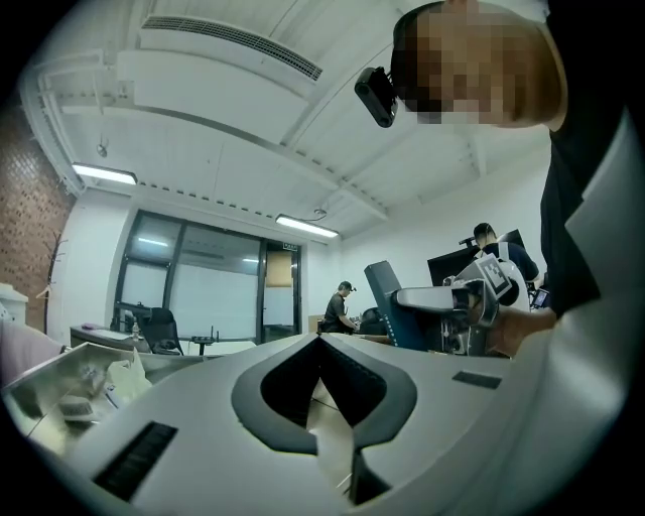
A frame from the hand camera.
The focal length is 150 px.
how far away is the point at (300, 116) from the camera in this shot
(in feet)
4.1 ft
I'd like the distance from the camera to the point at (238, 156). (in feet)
5.3 ft
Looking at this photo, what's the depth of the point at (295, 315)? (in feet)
11.4 ft
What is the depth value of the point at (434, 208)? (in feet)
7.5 ft
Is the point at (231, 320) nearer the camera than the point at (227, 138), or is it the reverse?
The point at (227, 138)
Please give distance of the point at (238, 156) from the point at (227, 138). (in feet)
1.5 ft
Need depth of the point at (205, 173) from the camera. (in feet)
5.8 ft
